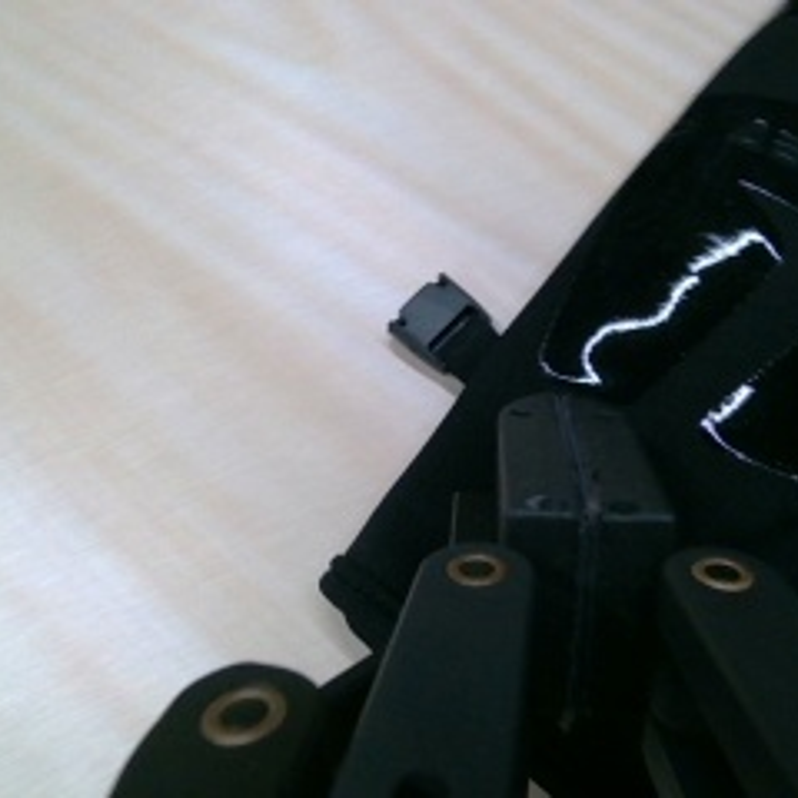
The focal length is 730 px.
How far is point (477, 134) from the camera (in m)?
0.14
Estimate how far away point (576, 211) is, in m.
0.14
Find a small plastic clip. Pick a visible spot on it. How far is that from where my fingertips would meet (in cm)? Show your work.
Where the fingertips would meet: at (541, 440), depth ≈ 11.2 cm
Small plastic clip: at (443, 317), depth ≈ 12.2 cm
Ahead = object depth - fingertip depth = 12.2 - 11.2 = 1.0 cm
Right of the fingertips ≈ -1.6 cm
Down from the fingertips ≈ -2.0 cm
Distance = √(ahead² + right² + down²) = √(1.0² + (-1.6)² + (-2.0)²) = 2.7 cm
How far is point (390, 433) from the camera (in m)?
0.12
